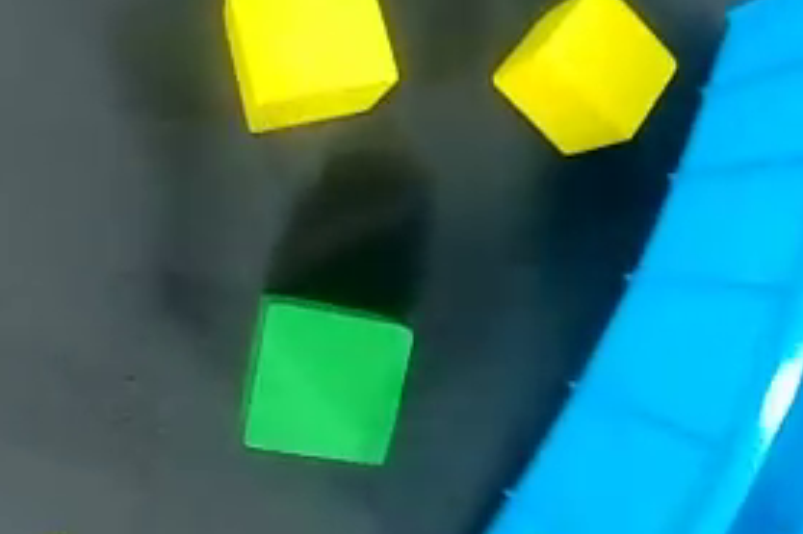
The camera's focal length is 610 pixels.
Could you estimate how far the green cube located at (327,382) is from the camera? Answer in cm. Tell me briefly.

Roughly 11.7 cm.

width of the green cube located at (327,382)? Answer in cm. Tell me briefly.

About 3.0 cm.

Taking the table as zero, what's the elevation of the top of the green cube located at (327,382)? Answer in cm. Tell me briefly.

It reaches 3.2 cm.

